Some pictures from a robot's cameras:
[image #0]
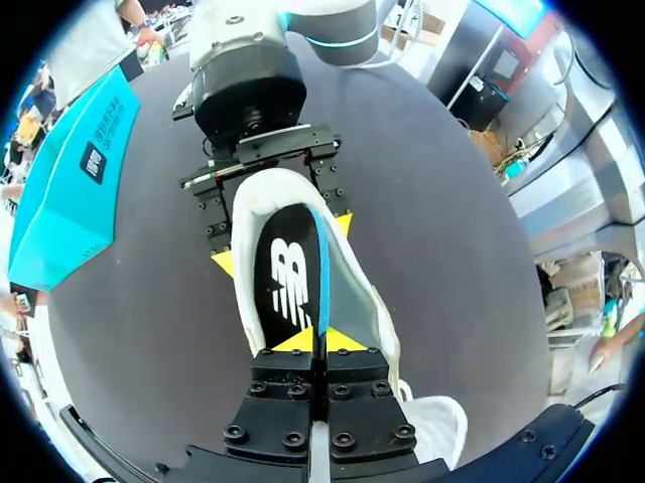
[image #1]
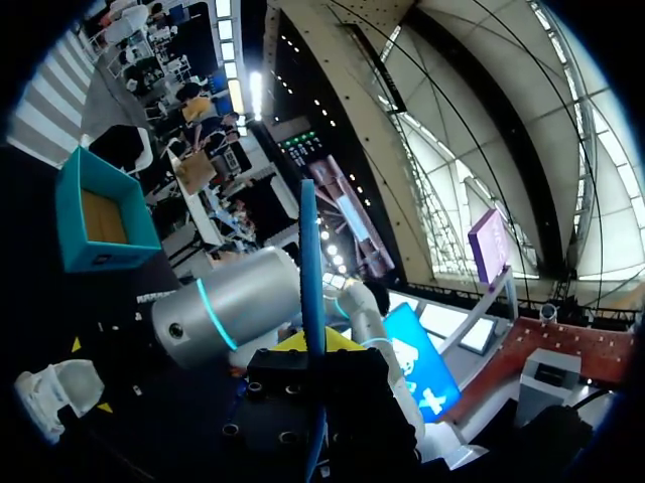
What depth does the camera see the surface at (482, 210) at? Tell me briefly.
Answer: The camera is 447.2 cm from the surface at (482, 210).
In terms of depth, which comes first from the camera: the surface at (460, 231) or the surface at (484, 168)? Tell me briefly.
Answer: The surface at (484, 168) is in front.
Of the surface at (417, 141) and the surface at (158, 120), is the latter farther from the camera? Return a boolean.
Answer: false
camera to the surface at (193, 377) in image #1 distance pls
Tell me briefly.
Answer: Close to 54.2 cm.
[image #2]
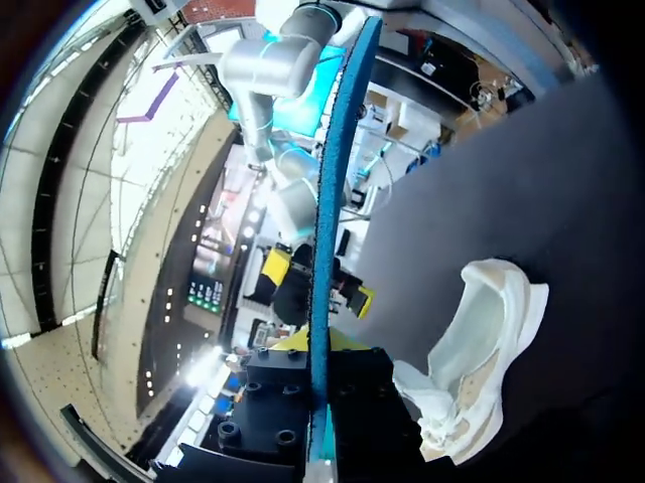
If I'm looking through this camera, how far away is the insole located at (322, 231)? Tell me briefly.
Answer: About 6.6 cm.
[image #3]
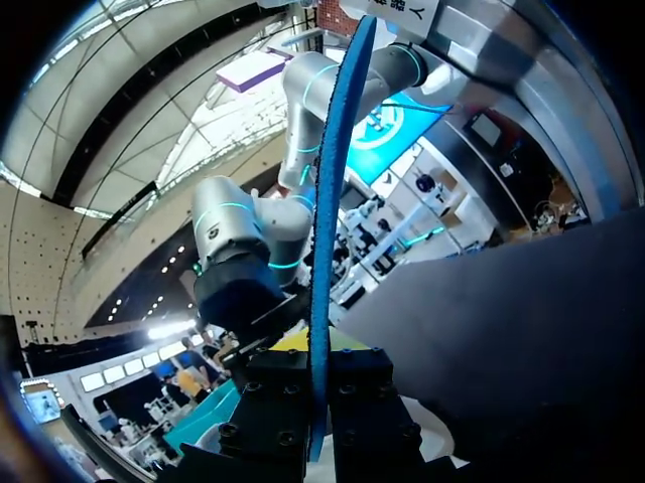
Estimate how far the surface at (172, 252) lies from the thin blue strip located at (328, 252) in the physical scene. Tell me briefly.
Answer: They're about 729.7 cm apart.
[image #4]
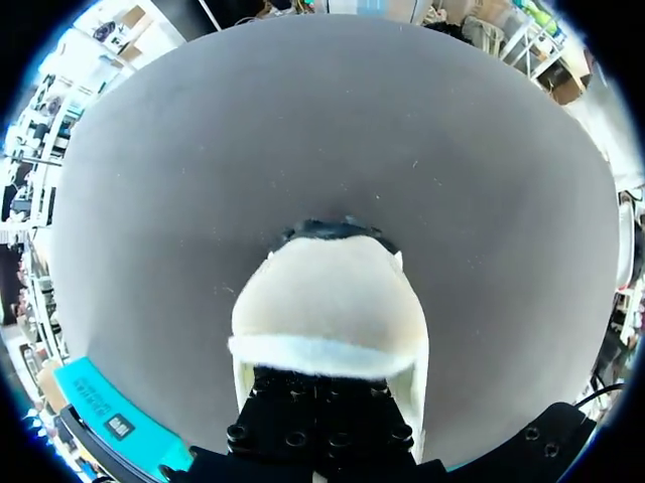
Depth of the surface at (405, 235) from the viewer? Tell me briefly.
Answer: About 14.9 cm from the camera.
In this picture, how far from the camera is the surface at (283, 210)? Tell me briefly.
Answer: It's about 15.6 cm away.
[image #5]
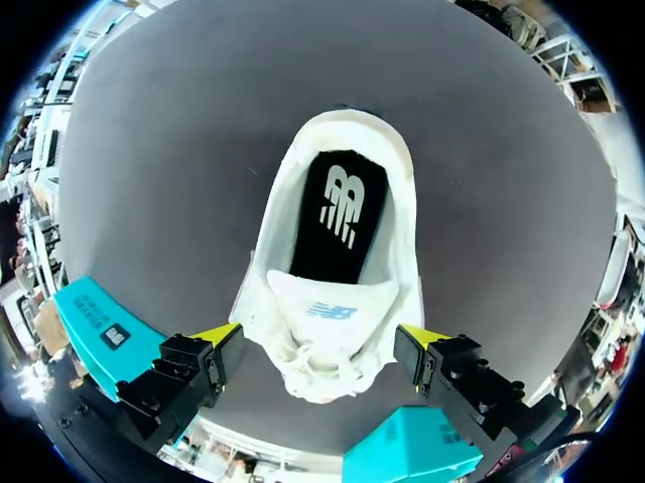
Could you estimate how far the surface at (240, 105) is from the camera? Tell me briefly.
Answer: Around 17.5 cm.
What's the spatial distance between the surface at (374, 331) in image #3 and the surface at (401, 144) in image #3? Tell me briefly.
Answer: The distance is about 122.8 cm.
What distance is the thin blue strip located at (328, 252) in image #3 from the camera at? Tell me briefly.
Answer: Around 7.0 cm.
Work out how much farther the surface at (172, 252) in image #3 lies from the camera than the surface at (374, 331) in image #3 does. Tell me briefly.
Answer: 510.0 cm.
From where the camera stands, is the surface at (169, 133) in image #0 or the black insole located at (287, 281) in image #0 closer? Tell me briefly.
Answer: The nearer one is the black insole located at (287, 281) in image #0.
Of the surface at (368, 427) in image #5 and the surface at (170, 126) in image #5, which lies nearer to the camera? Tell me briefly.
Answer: That's the surface at (170, 126) in image #5.
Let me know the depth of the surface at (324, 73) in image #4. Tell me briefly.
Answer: It's 15.1 cm away.
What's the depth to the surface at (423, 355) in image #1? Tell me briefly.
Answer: 124.4 cm, roughly.
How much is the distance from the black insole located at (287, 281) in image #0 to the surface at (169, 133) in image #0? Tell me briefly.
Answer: I'd say 33.7 cm.
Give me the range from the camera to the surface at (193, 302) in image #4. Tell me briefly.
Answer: 16.6 cm or so.
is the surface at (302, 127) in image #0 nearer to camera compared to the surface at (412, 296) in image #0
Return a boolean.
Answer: true
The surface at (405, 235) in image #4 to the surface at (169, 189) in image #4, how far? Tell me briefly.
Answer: Straight line: 21.8 cm.
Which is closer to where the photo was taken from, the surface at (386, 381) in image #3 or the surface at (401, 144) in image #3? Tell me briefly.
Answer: The closer one is the surface at (386, 381) in image #3.
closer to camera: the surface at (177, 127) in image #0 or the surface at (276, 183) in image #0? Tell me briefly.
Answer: The surface at (276, 183) in image #0, by the look of it.
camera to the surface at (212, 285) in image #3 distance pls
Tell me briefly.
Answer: Depth: 15.4 cm.
